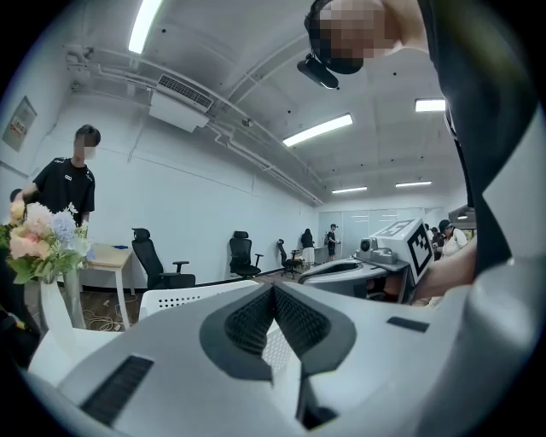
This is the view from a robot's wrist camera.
### Are the camera and the surface at (166, 227) separated by more than 0.8 metres?
yes

### what is distance of the surface at (359, 143) to the camera
2.95 metres

### What distance is there between the surface at (357, 201) and the surface at (359, 143)?
2.72 metres

### The surface at (216, 241) is how far from the camera?
2.56 metres

### quick check: the surface at (383, 218) or the surface at (357, 201) closer to cam?
the surface at (383, 218)

### How far does the camera sit from the surface at (183, 177)?
2.07 metres

### Give me the range from the camera to the surface at (222, 232).
2.67 metres

### What is the direct line distance between the surface at (166, 227) and the surface at (216, 241)?
1.01 metres

